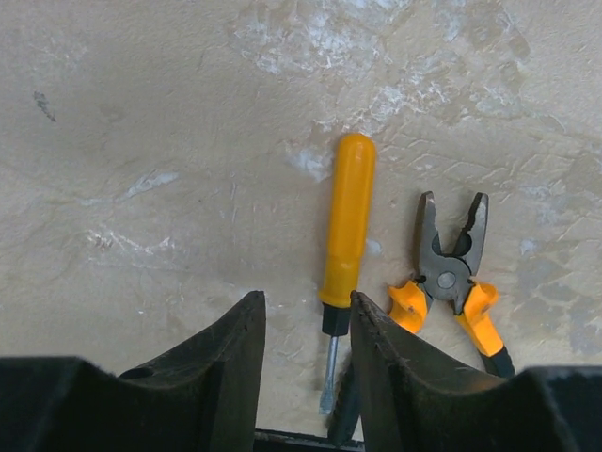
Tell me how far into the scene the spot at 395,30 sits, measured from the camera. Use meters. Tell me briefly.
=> Roughly 0.165 m.
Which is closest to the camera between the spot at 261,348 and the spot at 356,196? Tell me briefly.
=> The nearer one is the spot at 261,348.
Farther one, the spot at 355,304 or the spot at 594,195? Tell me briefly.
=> That would be the spot at 594,195.
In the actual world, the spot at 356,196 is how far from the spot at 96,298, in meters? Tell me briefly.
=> My estimate is 0.126 m.
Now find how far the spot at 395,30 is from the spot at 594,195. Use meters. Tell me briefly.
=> That's roughly 0.122 m.
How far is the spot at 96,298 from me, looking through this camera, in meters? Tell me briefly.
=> Maybe 0.188 m.
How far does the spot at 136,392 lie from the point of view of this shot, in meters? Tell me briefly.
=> 0.042 m from the camera.
